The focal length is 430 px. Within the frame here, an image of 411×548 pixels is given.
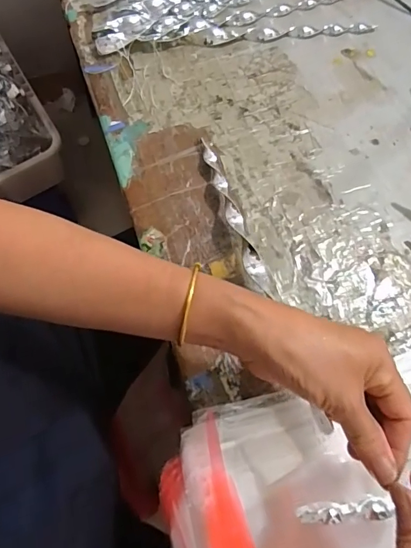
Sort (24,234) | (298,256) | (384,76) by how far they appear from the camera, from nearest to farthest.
1. (24,234)
2. (298,256)
3. (384,76)

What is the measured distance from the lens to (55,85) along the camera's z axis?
3.600 ft

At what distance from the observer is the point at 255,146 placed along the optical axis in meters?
0.463

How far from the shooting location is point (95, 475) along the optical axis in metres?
0.394

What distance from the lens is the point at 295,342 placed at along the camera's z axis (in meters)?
0.278

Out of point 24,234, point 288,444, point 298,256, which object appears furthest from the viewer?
point 298,256

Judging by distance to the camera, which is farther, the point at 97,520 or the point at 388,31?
the point at 388,31

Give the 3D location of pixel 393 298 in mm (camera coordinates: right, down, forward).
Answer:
(180, 18, 437)

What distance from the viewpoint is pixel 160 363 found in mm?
930

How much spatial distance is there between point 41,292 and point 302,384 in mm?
180

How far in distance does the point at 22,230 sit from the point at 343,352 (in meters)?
0.223

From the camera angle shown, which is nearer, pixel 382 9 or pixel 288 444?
pixel 288 444

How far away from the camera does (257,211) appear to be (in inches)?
17.57

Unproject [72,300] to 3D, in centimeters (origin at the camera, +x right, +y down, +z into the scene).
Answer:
(-9.1, 1.5, 30.0)

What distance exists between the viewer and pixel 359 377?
28.4cm

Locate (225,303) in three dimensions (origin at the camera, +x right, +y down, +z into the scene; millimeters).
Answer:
(12, 16, 285)

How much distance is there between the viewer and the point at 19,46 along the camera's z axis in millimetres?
940

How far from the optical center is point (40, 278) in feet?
0.973

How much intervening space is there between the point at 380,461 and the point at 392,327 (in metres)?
0.163

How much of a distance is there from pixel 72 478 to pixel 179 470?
8.3 cm

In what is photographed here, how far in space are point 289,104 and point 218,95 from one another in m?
0.085

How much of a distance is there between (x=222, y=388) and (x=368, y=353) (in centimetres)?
15.2
